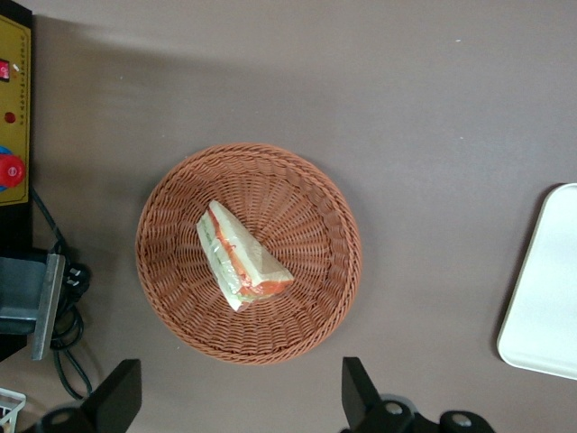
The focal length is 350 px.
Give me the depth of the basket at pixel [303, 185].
45.1 cm
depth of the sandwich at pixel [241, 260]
39.2 cm
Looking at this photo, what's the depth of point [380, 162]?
46.7 cm
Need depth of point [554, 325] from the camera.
48.2 cm
